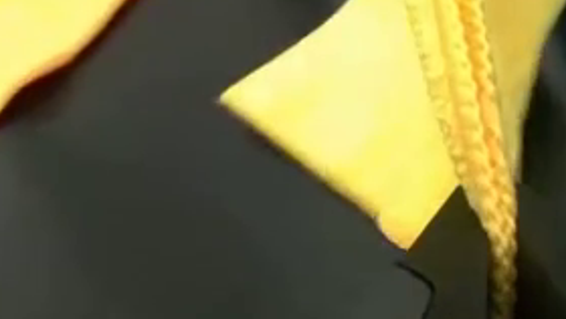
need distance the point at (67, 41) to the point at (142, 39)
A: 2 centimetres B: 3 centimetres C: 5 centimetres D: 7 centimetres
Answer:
C
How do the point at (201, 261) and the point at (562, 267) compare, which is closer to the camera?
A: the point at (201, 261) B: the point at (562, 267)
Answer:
B
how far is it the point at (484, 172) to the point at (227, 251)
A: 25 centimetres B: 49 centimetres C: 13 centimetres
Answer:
A
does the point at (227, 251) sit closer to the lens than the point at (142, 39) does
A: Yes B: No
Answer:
A
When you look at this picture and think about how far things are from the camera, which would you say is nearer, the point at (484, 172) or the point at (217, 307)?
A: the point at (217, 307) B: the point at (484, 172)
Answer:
B
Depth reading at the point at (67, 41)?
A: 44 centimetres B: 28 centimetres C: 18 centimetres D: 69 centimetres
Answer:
A
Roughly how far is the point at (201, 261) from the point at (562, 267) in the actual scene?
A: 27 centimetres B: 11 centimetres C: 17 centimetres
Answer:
A
